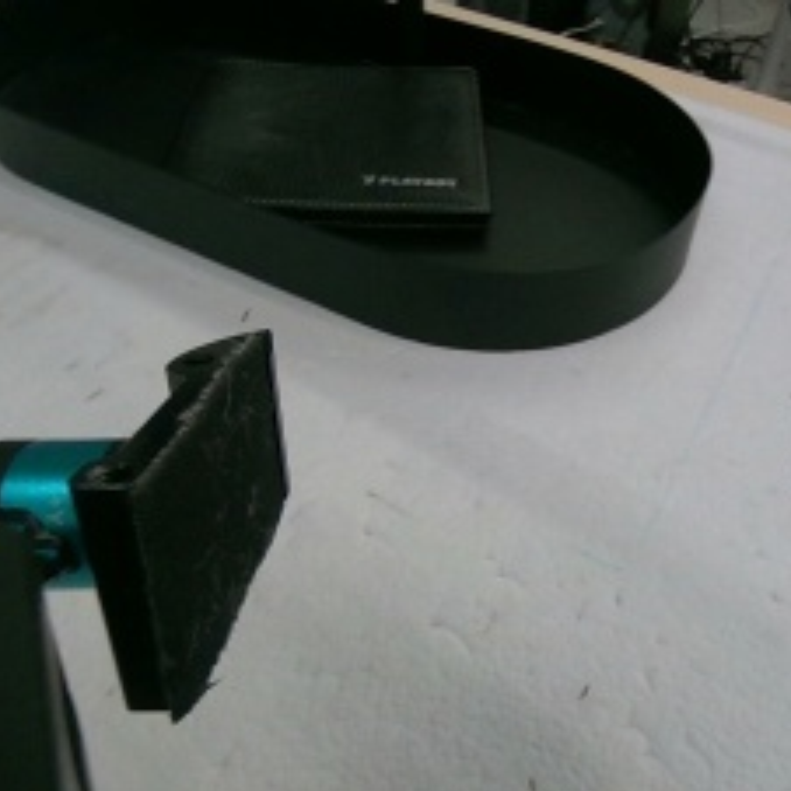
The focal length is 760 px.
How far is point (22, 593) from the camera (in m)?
0.063
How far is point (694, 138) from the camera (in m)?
0.270
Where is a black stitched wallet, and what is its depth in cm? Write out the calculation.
Position in the image: (337, 145)
Opposite edges: (180, 139), (481, 149)
Span in the image = √((481 - 180)² + (149 - 139)²) = 301 px
True span ≈ 10.9 cm
Depth = focal length × true span / span in the image = 760 × 10.9 / 301 = 27.5 cm
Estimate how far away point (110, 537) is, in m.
0.075
